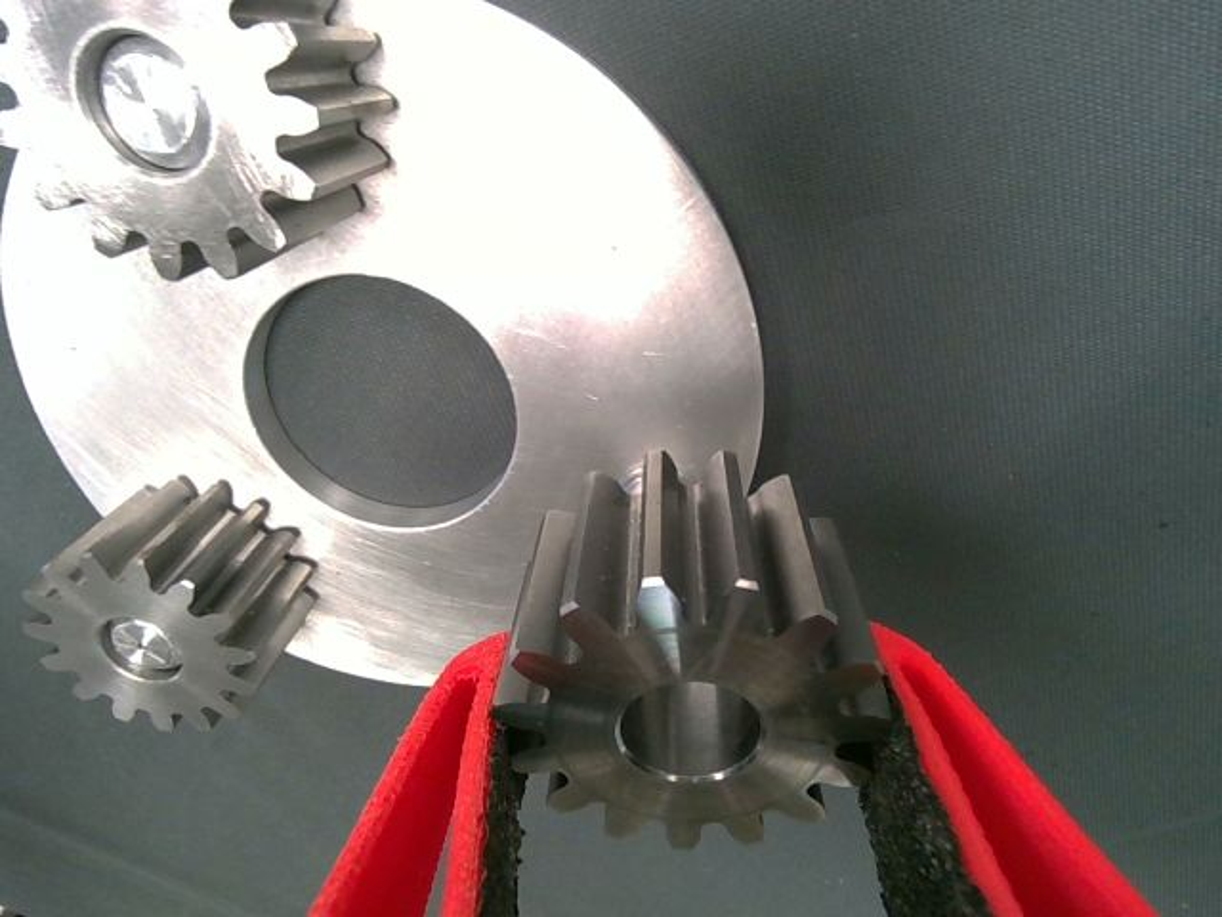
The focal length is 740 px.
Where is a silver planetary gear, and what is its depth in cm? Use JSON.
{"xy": [172, 606], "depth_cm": 12.7}
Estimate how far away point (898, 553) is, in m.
0.152
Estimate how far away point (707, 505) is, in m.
0.084
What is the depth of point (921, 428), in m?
0.139
